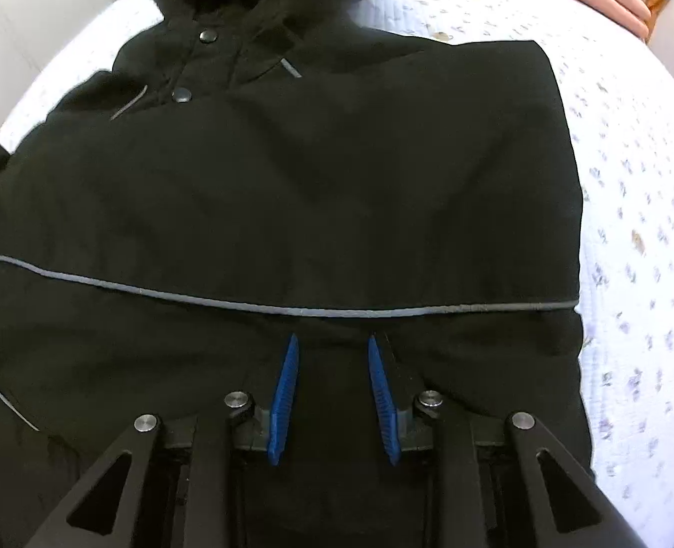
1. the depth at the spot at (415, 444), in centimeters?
6.6 cm
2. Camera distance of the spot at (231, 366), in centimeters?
12.2 cm
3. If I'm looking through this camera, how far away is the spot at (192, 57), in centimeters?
17.0 cm
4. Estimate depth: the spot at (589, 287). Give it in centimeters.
15.1 cm
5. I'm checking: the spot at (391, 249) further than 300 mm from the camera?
no
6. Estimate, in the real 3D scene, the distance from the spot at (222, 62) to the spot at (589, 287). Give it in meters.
0.291 m
